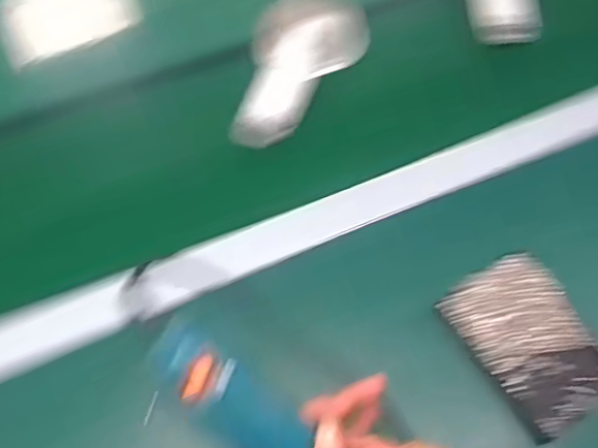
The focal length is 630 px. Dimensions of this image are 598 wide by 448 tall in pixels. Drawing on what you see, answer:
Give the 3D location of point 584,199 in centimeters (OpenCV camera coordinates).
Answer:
(37.6, -3.2, 79.9)

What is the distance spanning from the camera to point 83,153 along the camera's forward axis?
39.50 inches

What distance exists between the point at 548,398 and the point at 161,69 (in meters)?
0.794

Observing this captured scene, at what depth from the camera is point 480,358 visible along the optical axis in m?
0.486

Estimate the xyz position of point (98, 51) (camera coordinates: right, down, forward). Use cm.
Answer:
(-30.5, -26.5, 99.8)

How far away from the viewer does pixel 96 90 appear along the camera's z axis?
1.000 m

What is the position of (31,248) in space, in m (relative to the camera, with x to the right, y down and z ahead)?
(-0.391, 0.036, 0.962)

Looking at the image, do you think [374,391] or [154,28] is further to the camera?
[154,28]

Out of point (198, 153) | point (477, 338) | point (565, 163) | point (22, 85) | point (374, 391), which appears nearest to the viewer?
point (374, 391)

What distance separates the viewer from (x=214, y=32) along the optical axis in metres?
1.047

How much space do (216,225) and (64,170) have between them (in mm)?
250

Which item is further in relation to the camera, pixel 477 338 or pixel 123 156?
pixel 123 156

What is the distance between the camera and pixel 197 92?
1046 millimetres

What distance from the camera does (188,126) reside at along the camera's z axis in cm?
105.3

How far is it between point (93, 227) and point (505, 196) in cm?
62.8

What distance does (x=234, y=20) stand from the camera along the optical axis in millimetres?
1045

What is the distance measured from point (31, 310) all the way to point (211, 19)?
1.725ft

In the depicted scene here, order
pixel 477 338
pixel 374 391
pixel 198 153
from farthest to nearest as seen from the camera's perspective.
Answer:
pixel 198 153, pixel 477 338, pixel 374 391

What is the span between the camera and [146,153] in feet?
3.409

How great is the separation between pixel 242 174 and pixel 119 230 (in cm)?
22.0

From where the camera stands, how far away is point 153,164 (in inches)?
41.15

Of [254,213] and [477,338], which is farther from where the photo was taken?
[254,213]

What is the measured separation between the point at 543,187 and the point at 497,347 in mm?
419
